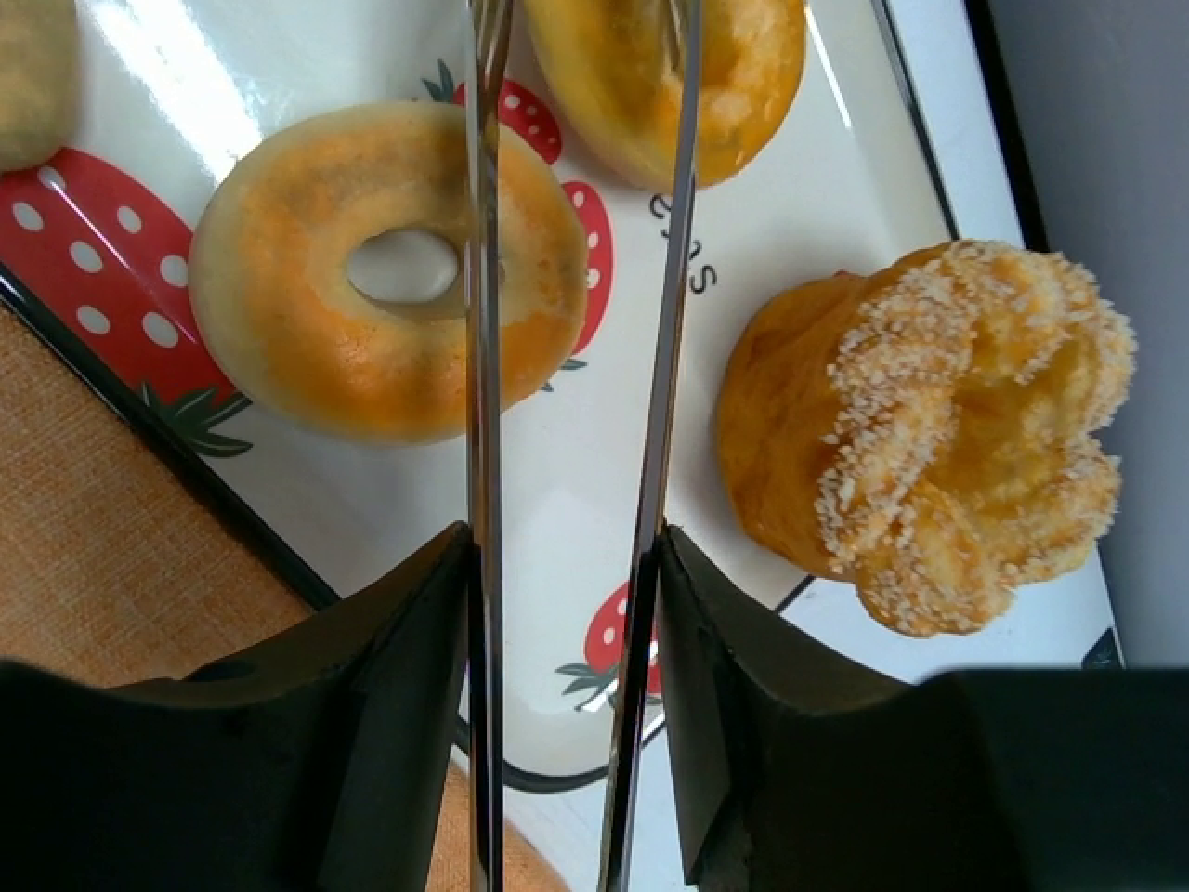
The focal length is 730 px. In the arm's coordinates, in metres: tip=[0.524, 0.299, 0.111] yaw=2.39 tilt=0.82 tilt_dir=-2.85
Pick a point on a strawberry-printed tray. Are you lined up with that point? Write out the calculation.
Strawberry-printed tray: at (192, 78)
Going straight down, the gripper lands at: (441, 458)
Gap right in the picture: about -0.060 m
Gap up in the picture: about 0.100 m
Picture right, in the arm's axes = (cos(yaw), sin(yaw)) = (cos(2.39), sin(2.39)) = (-0.731, 0.683)
Picture up, in the arm's axes = (-sin(yaw), cos(yaw)) = (-0.683, -0.731)
Move = gap right * picture right + gap up * picture up = -0.060 * (-0.731, 0.683) + 0.100 * (-0.683, -0.731) = (-0.024, -0.114) m
Goal = tip + move = (0.524, 0.299) + (-0.024, -0.114) = (0.500, 0.185) m
Length of the move = sqrt((-0.024)^2 + (-0.114)^2) = 0.116 m
Lined up (within 0.02 m)? 0.116 >= 0.02, so no
